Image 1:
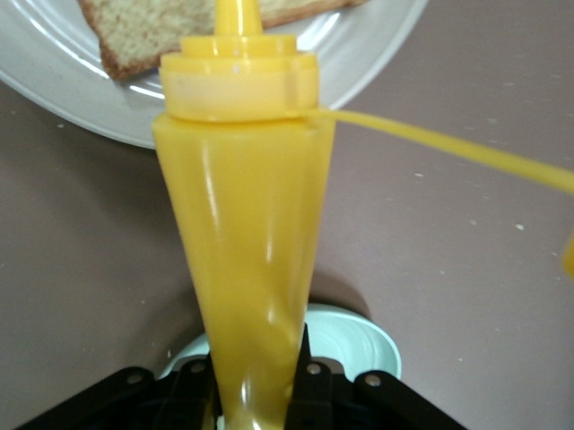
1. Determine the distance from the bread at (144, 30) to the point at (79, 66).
33 mm.
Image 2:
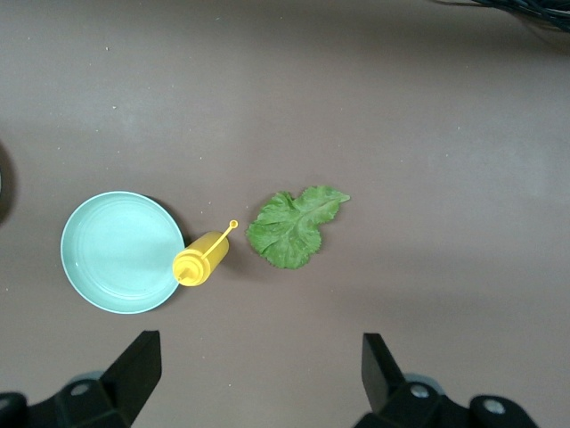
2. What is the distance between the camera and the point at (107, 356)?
590 mm.
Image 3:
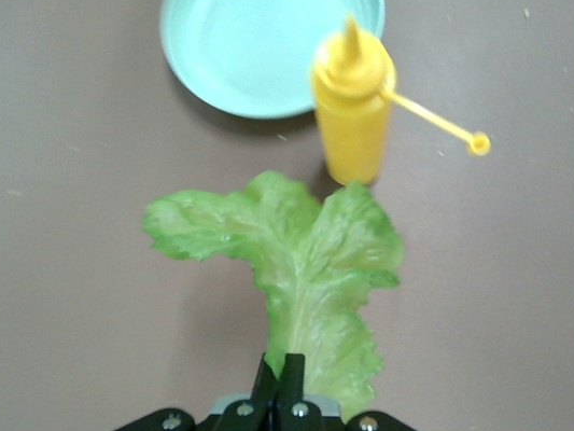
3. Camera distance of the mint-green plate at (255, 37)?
396 mm.
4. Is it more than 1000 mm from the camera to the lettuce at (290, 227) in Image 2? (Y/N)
N.
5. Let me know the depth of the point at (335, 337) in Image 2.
584 mm.
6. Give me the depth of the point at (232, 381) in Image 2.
594 mm.
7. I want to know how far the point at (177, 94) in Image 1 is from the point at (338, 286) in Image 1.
209 mm.
